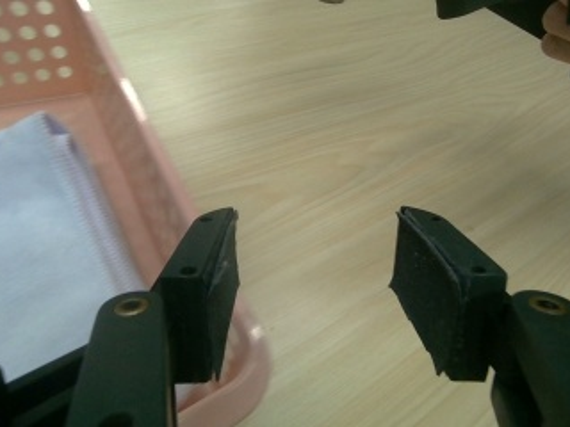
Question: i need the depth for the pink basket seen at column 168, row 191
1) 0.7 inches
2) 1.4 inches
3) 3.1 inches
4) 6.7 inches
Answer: 4) 6.7 inches

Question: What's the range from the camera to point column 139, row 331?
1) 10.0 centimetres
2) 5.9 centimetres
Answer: 2) 5.9 centimetres

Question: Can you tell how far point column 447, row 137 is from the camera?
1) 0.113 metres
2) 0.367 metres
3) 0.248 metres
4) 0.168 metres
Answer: 2) 0.367 metres

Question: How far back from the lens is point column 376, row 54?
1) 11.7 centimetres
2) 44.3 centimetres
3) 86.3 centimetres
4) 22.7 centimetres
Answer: 2) 44.3 centimetres

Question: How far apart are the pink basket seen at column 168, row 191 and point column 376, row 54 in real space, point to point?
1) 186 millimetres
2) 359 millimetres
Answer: 2) 359 millimetres

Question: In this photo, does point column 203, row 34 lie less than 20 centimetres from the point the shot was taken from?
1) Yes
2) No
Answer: 2) No

